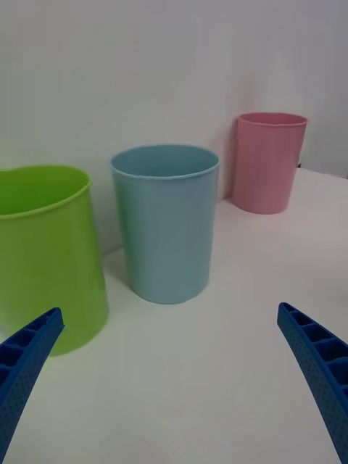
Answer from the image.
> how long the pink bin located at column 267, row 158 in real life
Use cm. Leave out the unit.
26.5
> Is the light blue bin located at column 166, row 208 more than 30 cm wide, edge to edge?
no
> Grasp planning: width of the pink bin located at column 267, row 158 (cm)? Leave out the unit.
14.5
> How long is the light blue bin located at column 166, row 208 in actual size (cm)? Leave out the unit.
26.8
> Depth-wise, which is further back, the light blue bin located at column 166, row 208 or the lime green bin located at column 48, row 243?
light blue bin
